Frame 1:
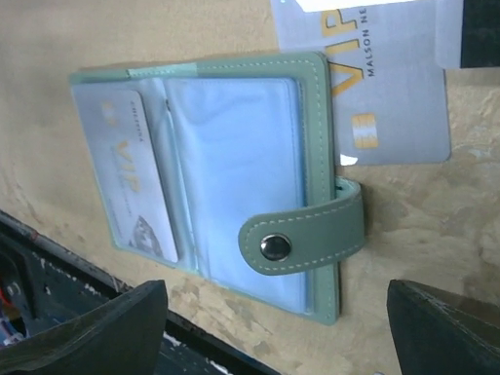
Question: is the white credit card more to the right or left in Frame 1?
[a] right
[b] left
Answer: [b]

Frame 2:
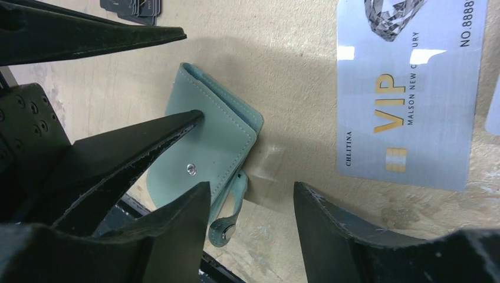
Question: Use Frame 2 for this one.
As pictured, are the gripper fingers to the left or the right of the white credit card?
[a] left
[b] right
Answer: [a]

